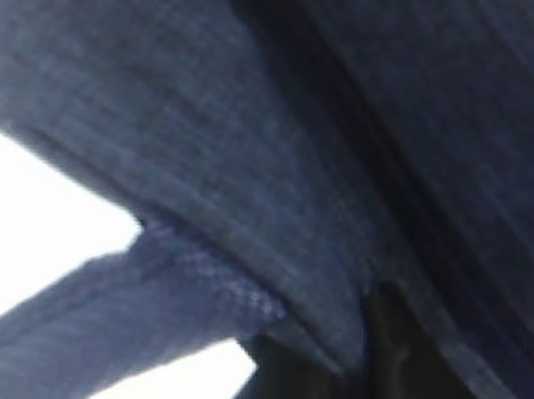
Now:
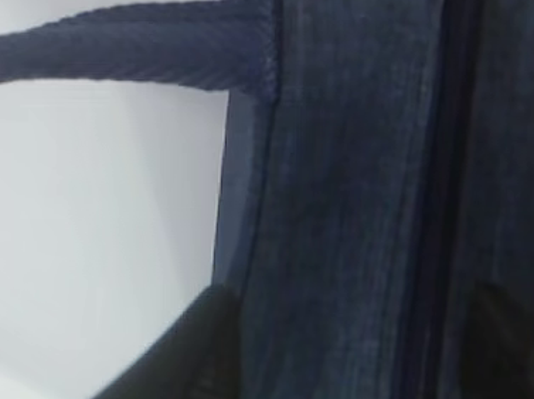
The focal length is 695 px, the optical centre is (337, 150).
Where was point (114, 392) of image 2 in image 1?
on the gripper
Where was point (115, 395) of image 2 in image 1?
on the gripper
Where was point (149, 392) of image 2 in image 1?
on the gripper
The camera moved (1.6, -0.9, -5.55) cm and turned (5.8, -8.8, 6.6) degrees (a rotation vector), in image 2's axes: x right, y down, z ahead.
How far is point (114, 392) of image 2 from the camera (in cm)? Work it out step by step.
Same point in image 1: it moves with the camera, so can't triangulate
Depth by eye ≈ 8.3 cm
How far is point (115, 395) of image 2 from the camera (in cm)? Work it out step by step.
Same point in image 1: it moves with the camera, so can't triangulate
Depth by eye ≈ 8.3 cm
